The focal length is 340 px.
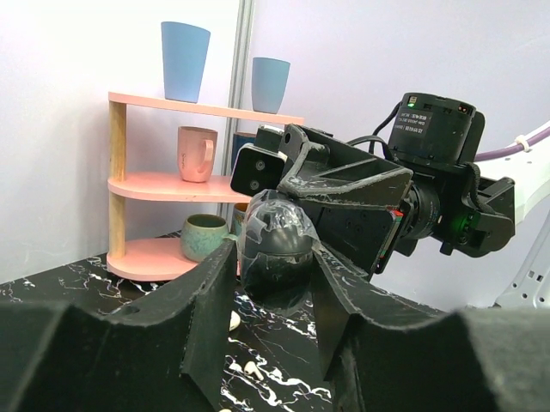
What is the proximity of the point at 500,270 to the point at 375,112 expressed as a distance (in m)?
0.456

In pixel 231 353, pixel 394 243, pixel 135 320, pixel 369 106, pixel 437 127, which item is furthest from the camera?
pixel 369 106

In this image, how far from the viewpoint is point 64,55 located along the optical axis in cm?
58.6

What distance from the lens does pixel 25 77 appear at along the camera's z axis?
21.55 inches

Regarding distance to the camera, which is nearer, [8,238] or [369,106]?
[8,238]

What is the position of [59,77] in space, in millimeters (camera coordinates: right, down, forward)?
(-387, -235, 591)

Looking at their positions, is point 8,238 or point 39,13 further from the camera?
point 8,238

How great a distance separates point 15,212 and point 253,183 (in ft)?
1.773

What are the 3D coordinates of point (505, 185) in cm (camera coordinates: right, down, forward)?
(20.1, -2.0, 29.0)

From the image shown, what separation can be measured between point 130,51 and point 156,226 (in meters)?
0.418

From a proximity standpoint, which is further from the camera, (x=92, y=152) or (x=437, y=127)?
(x=92, y=152)

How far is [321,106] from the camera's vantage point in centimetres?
86.4

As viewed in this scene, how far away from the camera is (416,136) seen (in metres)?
0.257

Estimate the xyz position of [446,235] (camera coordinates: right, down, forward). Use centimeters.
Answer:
(14.6, 2.3, 28.6)

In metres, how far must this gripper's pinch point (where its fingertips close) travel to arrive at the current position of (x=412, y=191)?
0.151

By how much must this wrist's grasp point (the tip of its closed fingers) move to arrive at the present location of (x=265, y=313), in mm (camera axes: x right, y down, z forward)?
(-18, 180, 487)

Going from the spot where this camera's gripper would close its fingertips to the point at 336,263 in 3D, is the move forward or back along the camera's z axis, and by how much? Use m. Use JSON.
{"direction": "back", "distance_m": 0.033}

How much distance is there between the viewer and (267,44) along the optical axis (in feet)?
2.988

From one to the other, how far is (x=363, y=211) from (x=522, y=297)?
37.8cm

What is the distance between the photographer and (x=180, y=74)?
0.598 m

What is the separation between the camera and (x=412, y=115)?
25.7 centimetres

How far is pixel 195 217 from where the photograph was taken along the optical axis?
0.759 meters

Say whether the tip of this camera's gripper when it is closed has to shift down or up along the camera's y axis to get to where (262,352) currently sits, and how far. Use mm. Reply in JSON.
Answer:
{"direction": "down", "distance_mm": 210}

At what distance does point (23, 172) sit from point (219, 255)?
630 millimetres

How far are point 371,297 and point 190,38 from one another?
1.992ft

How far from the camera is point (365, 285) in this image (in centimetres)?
9.7

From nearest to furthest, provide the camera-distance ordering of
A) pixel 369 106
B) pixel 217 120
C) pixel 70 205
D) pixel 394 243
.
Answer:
pixel 394 243
pixel 70 205
pixel 369 106
pixel 217 120
